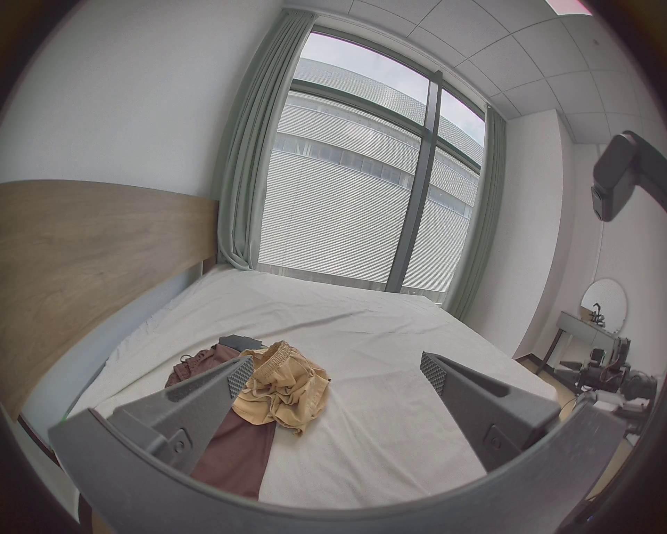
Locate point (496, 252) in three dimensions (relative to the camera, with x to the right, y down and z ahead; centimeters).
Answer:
(191.8, -16.7, 164.7)

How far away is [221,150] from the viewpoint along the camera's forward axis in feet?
3.27

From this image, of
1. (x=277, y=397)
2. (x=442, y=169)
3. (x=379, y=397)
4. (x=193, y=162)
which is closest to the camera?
(x=277, y=397)

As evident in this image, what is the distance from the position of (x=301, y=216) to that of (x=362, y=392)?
1273mm

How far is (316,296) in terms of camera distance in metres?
1.16

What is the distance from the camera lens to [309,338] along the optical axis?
715 mm

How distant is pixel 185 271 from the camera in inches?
34.80

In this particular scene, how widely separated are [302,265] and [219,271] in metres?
0.66

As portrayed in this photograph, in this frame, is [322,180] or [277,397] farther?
[322,180]

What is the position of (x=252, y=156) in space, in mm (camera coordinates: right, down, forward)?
(-561, -769, 1076)

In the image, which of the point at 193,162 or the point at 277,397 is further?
the point at 193,162

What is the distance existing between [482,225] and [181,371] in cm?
252.2

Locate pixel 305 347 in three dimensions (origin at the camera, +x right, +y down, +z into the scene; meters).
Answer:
(-0.105, 0.314, 0.659)

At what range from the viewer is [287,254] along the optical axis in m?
1.47

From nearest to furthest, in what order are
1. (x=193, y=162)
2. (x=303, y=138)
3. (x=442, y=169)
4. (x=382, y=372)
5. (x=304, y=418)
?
1. (x=304, y=418)
2. (x=382, y=372)
3. (x=193, y=162)
4. (x=303, y=138)
5. (x=442, y=169)

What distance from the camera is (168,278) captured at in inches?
25.71

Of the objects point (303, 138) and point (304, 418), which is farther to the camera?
point (303, 138)

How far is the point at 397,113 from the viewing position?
1325 mm

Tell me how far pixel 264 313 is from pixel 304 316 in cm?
19.5

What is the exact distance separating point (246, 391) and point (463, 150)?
2.65 m

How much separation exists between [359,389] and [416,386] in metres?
0.23

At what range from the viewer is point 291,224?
141.2 cm

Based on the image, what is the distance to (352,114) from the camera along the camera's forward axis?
1290 mm
